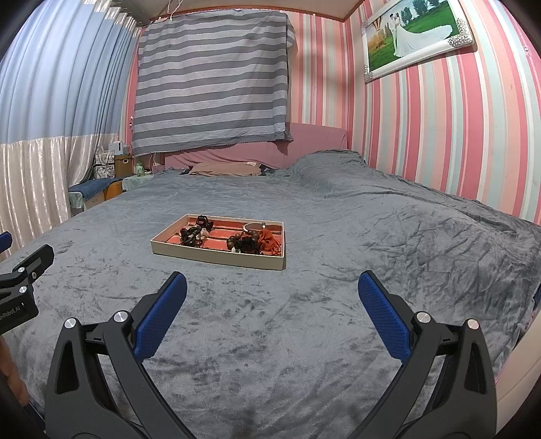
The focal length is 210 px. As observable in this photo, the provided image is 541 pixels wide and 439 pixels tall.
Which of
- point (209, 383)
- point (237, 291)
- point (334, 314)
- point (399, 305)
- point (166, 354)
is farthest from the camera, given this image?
point (237, 291)

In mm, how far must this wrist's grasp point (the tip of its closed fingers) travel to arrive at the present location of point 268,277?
316

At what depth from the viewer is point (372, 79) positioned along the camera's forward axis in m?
1.499

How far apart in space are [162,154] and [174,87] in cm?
76.8

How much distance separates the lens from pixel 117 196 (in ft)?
3.326

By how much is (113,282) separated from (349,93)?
2.616m

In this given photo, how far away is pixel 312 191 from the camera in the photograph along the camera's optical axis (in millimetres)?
1235

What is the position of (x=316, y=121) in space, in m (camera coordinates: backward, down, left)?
(-2.177, -1.073, -0.534)

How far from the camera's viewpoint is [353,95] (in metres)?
1.936

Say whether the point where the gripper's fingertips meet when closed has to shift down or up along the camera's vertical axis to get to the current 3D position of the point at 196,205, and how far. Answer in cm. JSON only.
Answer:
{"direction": "up", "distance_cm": 8.1}

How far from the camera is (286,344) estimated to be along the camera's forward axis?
26.2cm

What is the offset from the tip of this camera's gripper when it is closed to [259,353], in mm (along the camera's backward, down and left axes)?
(-114, 156, 16)

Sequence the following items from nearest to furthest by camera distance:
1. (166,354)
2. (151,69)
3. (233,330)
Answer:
(166,354)
(233,330)
(151,69)

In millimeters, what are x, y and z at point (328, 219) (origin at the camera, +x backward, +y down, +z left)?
(-765, 16, -217)

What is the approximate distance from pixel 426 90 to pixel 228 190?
1.487 metres

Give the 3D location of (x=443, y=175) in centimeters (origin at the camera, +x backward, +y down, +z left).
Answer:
(-90.4, -23.4, -102.1)

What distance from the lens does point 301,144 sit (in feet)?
6.954

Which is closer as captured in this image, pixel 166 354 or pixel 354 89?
pixel 166 354

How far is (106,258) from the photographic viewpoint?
41.0 centimetres

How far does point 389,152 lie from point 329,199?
922 millimetres

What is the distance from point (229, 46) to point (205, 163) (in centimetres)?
135.9

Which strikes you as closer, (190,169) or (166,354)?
(166,354)

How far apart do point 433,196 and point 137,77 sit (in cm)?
301.2

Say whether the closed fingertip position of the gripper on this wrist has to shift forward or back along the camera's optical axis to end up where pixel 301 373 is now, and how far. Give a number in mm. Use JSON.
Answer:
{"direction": "forward", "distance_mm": 80}

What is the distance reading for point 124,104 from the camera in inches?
73.43

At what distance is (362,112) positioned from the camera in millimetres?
1799

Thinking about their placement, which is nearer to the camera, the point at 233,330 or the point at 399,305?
the point at 399,305
